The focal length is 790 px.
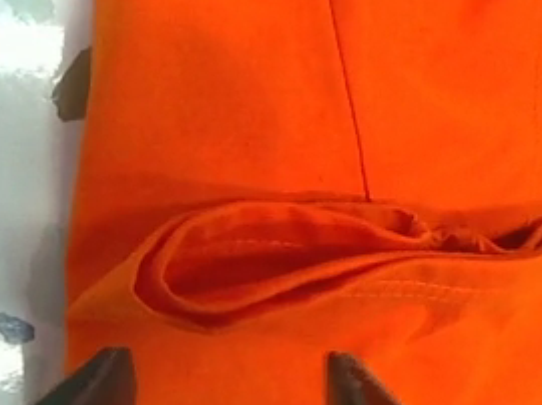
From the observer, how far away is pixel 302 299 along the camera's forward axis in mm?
187

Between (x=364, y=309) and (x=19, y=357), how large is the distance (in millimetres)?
93

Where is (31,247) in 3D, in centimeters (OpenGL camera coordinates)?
(-5.8, -1.1, -18.8)

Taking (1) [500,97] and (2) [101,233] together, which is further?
(1) [500,97]

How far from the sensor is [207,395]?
0.668 ft

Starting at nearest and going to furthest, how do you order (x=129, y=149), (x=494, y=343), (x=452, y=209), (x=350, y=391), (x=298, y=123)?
(x=350, y=391) → (x=129, y=149) → (x=298, y=123) → (x=452, y=209) → (x=494, y=343)

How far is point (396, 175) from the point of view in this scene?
0.742 ft

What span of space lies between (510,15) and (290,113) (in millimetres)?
91

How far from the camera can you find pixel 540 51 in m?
0.257

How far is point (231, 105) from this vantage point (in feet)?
0.642

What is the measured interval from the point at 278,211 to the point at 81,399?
0.095m

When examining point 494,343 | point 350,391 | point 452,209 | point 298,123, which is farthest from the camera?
point 494,343

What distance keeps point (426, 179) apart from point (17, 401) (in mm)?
130

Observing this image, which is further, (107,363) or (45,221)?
(45,221)

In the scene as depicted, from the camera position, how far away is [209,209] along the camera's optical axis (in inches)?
7.40

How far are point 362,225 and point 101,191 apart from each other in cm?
6.9

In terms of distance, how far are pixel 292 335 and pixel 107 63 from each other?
0.087m

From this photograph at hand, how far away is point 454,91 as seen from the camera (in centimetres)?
23.8

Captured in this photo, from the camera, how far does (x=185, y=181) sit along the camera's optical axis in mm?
191

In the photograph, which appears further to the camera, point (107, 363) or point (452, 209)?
point (452, 209)

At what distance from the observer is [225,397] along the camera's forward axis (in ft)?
0.678

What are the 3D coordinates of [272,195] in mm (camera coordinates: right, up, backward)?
(0, 2, -203)

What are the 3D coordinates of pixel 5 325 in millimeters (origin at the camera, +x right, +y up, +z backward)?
(-64, -30, -187)
